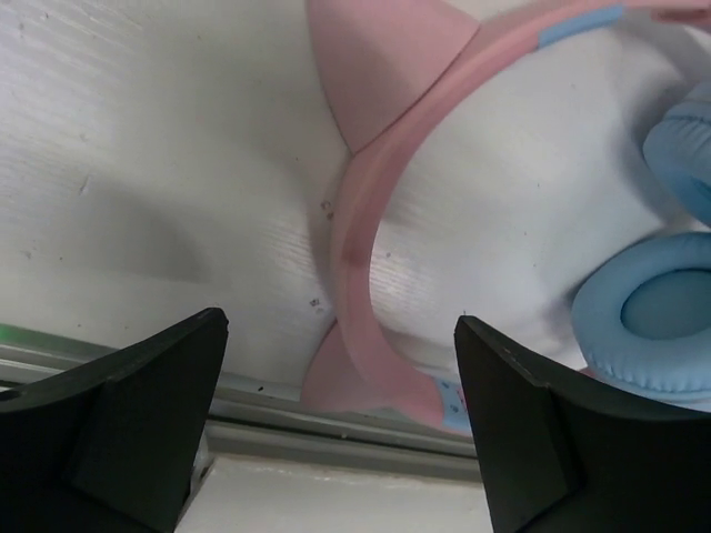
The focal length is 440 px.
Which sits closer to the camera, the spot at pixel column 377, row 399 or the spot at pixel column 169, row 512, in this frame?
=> the spot at pixel column 169, row 512
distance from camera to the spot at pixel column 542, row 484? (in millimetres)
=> 79 millimetres
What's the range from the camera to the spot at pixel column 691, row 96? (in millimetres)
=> 152 millimetres
